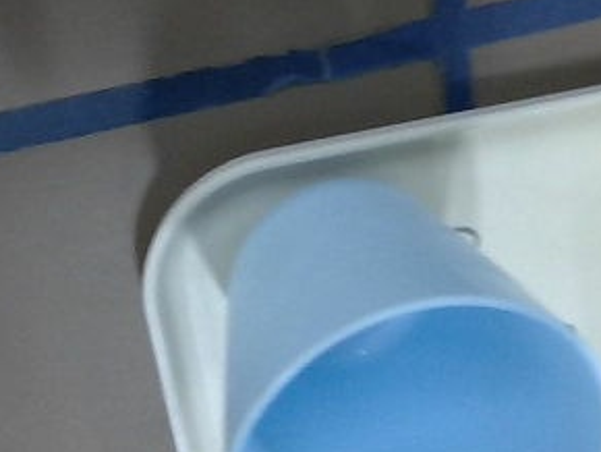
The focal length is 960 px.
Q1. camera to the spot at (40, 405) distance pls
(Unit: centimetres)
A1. roughly 27.8 cm

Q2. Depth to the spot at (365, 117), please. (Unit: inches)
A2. roughly 10.2 in

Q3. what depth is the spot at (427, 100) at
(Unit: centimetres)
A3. roughly 26.1 cm

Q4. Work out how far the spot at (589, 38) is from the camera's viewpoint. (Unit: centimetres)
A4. roughly 26.5 cm

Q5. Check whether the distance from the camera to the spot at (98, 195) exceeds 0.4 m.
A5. no

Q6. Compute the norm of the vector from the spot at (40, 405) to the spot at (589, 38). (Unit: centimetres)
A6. roughly 18.7 cm

